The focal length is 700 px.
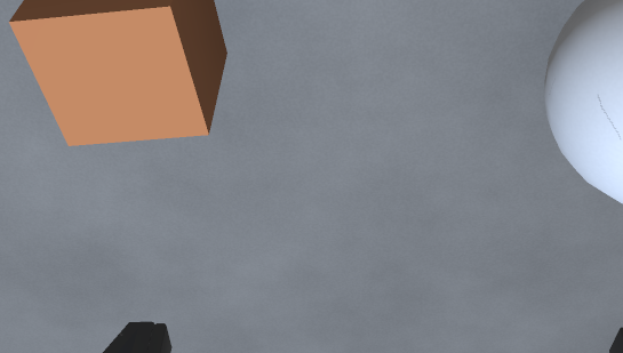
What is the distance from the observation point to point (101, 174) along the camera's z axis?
0.22m

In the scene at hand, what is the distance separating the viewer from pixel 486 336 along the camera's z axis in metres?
0.27

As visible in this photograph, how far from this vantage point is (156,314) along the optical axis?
26.9 cm

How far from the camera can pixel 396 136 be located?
0.20 metres

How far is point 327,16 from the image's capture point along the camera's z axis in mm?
177

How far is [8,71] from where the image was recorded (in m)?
0.19

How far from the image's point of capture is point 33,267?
0.825 ft

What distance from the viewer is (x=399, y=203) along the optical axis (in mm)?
223

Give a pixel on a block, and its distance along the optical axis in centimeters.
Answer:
[125,40], 14.4 centimeters
